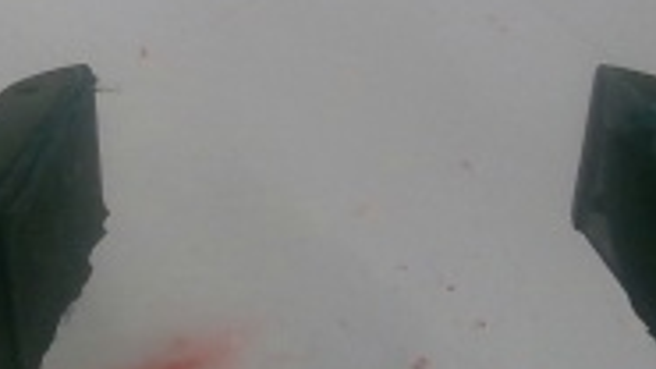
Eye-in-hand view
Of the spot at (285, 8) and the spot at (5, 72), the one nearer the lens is the spot at (5, 72).
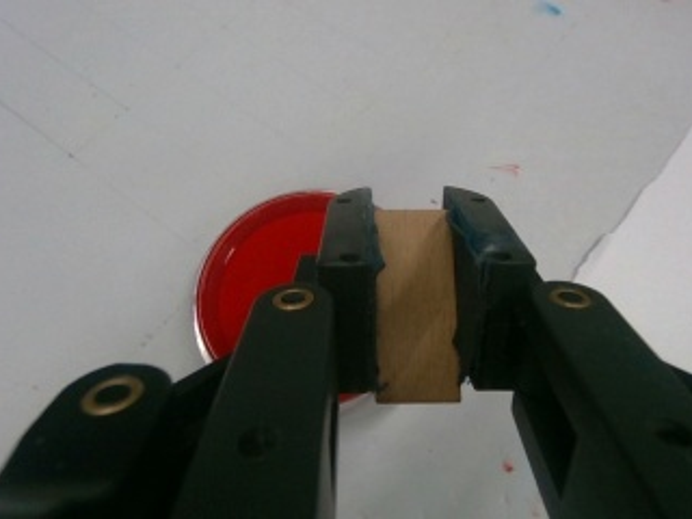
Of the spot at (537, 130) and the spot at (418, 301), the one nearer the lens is the spot at (418, 301).
